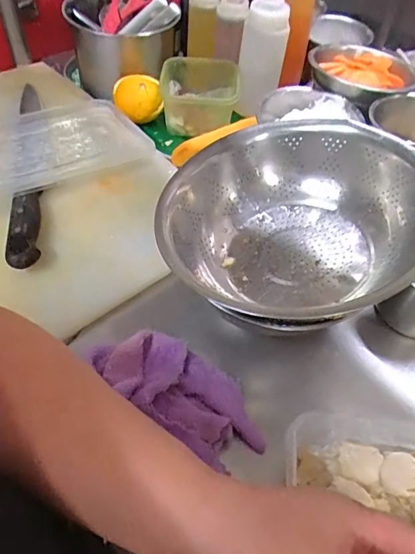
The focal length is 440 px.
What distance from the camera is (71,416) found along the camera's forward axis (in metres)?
0.243

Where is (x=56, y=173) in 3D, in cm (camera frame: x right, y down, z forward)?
(-17.6, -12.0, 51.5)

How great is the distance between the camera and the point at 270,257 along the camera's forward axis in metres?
0.475

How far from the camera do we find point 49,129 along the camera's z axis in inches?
24.53

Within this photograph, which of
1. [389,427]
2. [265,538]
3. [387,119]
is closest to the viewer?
[265,538]

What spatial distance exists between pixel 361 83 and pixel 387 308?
0.315m

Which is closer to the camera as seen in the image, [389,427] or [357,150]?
[389,427]

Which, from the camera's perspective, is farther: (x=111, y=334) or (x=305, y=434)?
(x=111, y=334)

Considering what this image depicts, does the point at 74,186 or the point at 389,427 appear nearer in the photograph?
the point at 389,427

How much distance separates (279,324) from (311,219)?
163 millimetres

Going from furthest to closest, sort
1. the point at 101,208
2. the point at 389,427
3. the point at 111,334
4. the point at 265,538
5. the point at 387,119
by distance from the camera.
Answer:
the point at 387,119 > the point at 101,208 > the point at 111,334 > the point at 389,427 > the point at 265,538

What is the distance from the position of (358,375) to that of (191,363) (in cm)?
18.5

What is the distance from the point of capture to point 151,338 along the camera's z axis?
1.369 ft

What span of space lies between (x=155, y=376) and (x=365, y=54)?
21.40 inches

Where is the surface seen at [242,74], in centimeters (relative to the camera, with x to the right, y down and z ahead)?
(5.2, -30.1, 65.7)

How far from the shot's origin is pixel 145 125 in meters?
0.646

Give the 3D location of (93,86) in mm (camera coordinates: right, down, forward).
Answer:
(-178, -296, 688)

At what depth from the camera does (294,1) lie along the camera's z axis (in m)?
0.631

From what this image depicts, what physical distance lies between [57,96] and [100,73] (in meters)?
0.098

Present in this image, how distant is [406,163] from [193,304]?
0.259 m

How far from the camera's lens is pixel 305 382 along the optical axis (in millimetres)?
487

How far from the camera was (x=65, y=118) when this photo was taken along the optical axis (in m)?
0.626

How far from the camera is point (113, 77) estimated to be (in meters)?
0.667
